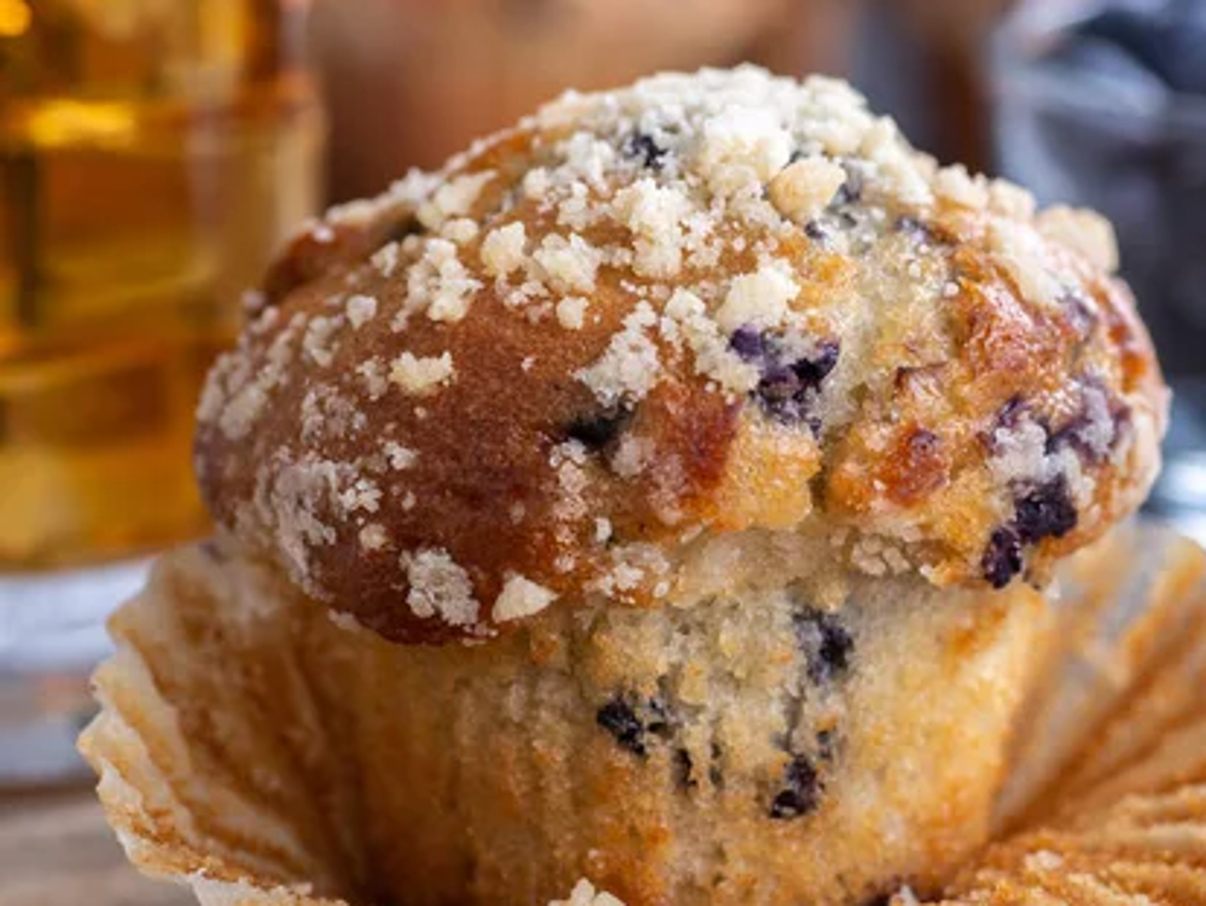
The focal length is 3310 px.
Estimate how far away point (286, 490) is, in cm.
26.2
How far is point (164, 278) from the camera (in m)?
0.359
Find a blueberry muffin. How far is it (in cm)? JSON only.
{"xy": [680, 499], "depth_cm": 25.5}
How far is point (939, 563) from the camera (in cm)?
26.4
